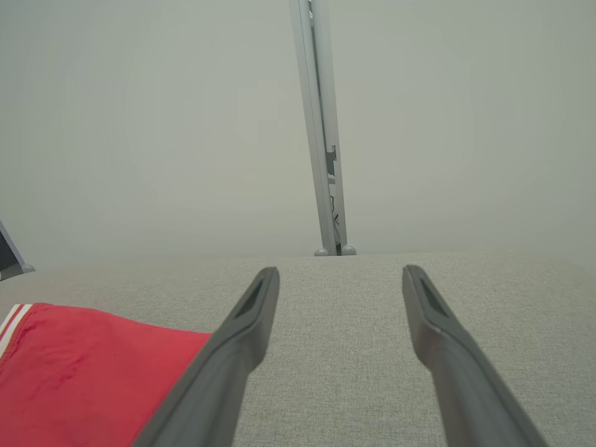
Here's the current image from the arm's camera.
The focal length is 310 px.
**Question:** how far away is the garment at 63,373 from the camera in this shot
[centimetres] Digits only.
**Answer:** 27.5

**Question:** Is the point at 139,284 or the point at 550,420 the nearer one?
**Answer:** point at 550,420

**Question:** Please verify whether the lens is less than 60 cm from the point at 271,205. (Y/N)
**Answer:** N

